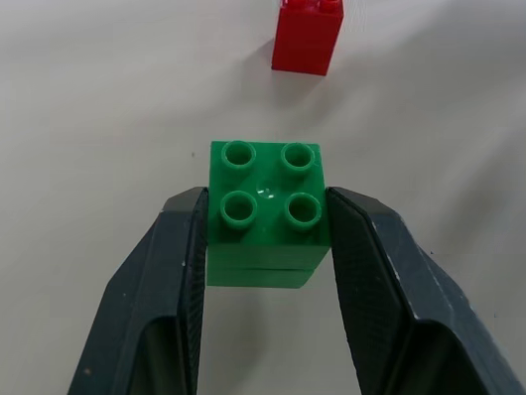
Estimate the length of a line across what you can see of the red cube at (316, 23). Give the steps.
Physical span ≈ 3.0 cm
Edges: (279, 19), (340, 27)
Span in pixels = √((340 - 279)² + (27 - 19)²) = 62 px
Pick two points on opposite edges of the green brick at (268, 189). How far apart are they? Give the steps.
Physical span ≈ 3.4 cm
Edges: (268, 143), (268, 268)
Span in pixels = 268 - 143 = 125 px
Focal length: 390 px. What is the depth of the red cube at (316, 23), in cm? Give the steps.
Distance from the camera = focal length · physical span / span in pixels = 390 · 3.0 / 62 = 18.9 cm
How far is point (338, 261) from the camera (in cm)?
9.0
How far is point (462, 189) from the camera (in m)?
0.170
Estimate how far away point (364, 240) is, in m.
0.073
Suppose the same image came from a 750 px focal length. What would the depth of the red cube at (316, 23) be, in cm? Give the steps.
Distance from the camera = focal length · physical span / span in pixels = 750 · 3.0 / 62 = 36.3 cm
